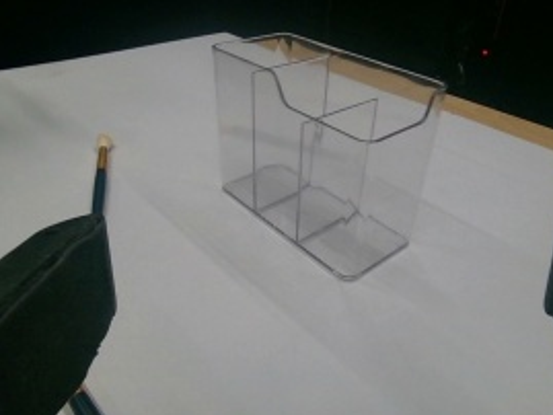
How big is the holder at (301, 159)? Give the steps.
Actual size ~ 12.9 cm
Opposite edges: (221, 130), (421, 185)
Apparent size = sqrt((421 - 221)**2 + (185 - 130)**2) = 207 px
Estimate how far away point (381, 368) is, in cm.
20.2
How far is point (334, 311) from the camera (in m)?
0.23
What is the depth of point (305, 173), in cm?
23.9
